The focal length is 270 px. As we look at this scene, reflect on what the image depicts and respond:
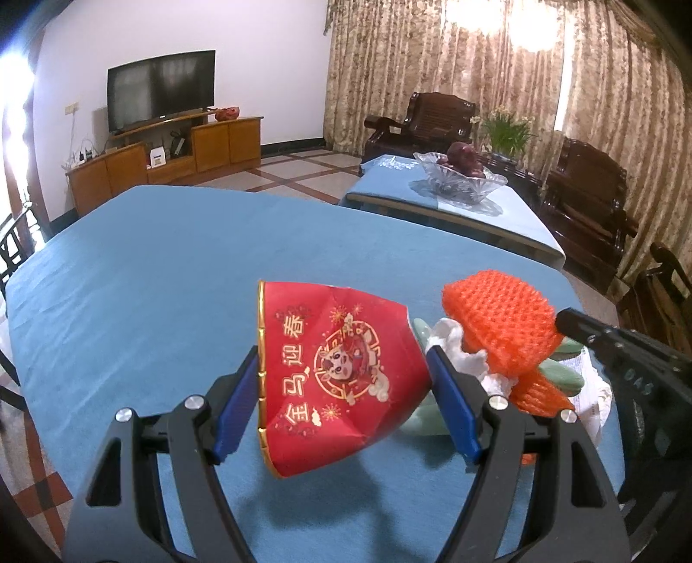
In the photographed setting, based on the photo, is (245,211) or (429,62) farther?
(429,62)

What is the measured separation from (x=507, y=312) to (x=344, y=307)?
147mm

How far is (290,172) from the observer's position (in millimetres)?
2481

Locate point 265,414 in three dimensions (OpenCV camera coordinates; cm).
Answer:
(-3.2, 5.1, 9.2)

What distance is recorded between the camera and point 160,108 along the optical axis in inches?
63.41

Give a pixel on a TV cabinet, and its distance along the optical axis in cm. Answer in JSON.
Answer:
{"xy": [173, 156], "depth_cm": 205.8}

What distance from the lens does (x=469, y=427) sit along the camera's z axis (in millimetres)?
64

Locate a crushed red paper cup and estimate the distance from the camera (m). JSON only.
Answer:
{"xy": [329, 347], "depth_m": 0.111}

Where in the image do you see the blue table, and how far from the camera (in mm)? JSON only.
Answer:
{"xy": [173, 282], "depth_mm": 304}

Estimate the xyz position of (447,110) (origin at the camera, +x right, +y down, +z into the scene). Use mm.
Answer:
(1003, -1739, 2122)

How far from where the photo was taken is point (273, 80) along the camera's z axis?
2.495 metres

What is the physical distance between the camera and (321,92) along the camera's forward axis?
123.08 inches

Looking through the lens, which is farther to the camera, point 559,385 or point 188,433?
point 559,385

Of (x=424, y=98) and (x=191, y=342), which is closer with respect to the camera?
(x=191, y=342)

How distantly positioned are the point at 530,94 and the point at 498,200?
2.146 m

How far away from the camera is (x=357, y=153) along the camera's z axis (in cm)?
335.2

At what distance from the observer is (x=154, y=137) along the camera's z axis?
5.829 ft

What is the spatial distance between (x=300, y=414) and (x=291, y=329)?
0.038m

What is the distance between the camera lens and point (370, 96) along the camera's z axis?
2.790 metres

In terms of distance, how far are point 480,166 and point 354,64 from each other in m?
3.323
